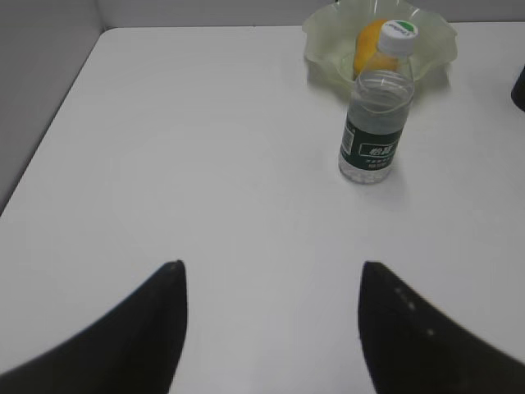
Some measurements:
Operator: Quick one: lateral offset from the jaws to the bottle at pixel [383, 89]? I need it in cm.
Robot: Right by 10.3 centimeters
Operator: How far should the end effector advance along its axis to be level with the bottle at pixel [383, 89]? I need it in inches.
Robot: Approximately 10.6 inches
